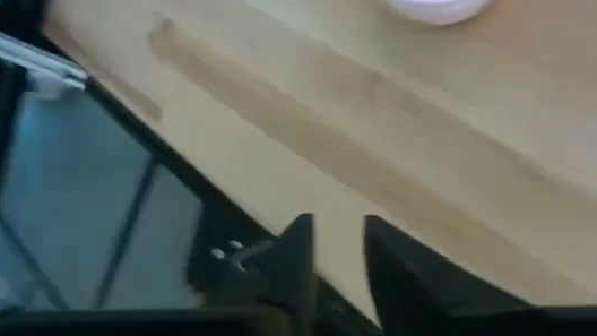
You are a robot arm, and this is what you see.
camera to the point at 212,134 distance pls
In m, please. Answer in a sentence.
Looking through the camera, the point at 212,134 is about 0.312 meters away.
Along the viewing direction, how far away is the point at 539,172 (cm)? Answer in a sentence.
The depth of the point at 539,172 is 19.1 centimeters.
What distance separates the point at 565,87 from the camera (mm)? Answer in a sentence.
Relative to the camera, the point at 565,87 sits at a depth of 183 millimeters.
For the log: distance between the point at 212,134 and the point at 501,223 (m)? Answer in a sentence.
The real-world distance between the point at 212,134 and the point at 501,223 is approximately 0.225 meters.
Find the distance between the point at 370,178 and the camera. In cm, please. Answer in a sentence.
The distance between the lens and the point at 370,178 is 24.1 centimeters.
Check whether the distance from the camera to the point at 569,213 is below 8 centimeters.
nope
